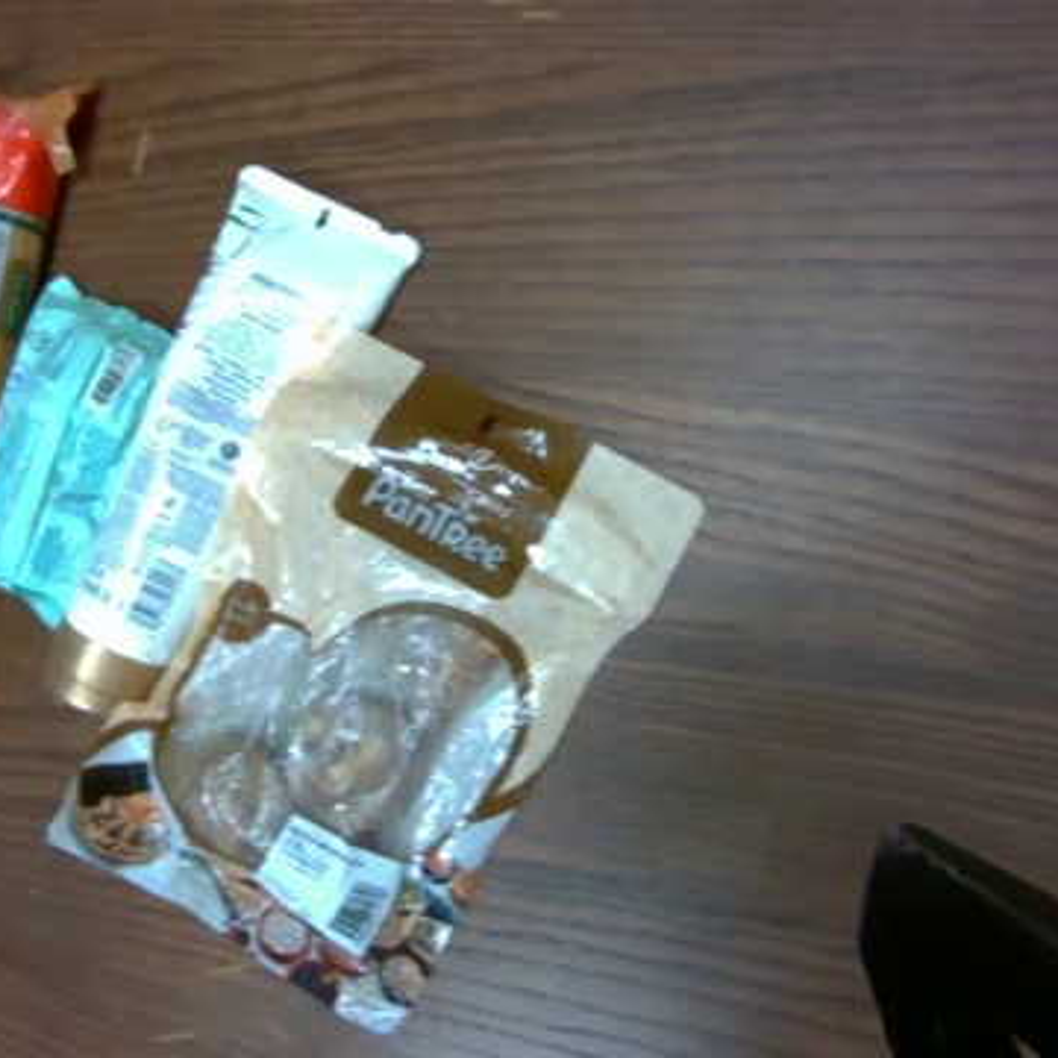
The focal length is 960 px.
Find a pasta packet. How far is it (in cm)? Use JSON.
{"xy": [448, 545], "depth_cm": 33.0}
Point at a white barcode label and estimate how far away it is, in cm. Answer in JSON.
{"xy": [330, 880], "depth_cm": 34.0}
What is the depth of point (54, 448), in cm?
38.2
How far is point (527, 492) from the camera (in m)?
0.330
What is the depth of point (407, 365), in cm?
35.5
